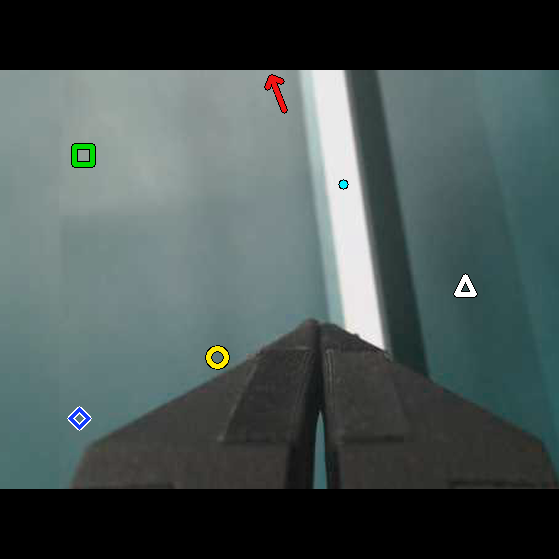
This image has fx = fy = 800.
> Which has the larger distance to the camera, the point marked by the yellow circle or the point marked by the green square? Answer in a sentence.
As for the point marked by the yellow circle and the point marked by the green square, the farther away is the point marked by the green square.
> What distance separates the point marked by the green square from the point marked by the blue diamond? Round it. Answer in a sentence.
The straight-line distance between the point marked by the green square and the point marked by the blue diamond is 16 cm.
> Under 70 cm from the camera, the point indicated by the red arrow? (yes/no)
yes
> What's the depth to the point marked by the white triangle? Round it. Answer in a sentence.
The camera is separated from the point marked by the white triangle by 38 cm.
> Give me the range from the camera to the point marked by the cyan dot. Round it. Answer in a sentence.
The scene depth at the point marked by the cyan dot is 42 cm.
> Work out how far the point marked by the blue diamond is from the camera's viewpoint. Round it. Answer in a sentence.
The depth of the point marked by the blue diamond is 41 cm.
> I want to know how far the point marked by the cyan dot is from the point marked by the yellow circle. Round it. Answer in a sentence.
The distance from the point marked by the cyan dot to the point marked by the yellow circle is 11 cm.
